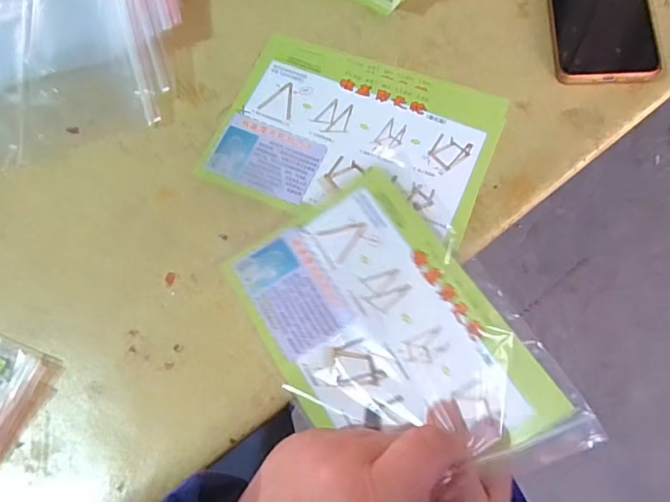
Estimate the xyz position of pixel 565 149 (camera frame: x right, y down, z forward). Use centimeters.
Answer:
(17.7, -7.8, 37.8)

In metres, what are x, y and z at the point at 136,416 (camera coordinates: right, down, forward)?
(-0.132, 0.111, 0.328)

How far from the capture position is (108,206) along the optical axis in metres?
0.388

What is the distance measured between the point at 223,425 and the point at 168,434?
0.037m

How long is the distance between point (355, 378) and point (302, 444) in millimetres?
75

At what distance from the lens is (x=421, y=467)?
0.233 m

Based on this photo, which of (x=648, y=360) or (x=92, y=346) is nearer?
(x=92, y=346)

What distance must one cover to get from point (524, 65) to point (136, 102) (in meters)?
0.321

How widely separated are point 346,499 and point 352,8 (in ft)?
1.288

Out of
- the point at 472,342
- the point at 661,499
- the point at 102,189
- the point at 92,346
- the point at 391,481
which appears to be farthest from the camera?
the point at 661,499

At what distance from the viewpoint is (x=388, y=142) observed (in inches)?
15.24

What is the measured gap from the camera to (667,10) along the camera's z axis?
41.4 cm

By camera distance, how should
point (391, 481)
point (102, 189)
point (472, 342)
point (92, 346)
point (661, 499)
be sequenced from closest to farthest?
point (391, 481)
point (472, 342)
point (92, 346)
point (102, 189)
point (661, 499)

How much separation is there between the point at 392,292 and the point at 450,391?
0.248ft

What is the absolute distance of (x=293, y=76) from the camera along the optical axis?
414 millimetres

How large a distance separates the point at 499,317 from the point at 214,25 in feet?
1.135

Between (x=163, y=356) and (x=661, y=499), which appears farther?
(x=661, y=499)

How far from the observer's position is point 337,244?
1.178 ft

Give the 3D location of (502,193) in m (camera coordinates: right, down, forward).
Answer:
(0.125, -0.043, 0.368)

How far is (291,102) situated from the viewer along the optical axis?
406 mm

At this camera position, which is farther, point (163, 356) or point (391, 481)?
point (163, 356)

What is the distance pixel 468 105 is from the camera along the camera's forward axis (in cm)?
39.5

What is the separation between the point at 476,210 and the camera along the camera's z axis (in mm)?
365
